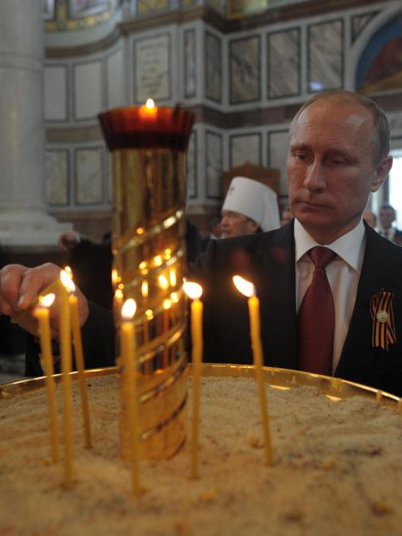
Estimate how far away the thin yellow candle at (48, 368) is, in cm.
68.1
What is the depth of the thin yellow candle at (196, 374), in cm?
65.5
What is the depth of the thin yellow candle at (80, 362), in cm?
80.3
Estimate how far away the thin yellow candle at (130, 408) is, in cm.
58.2
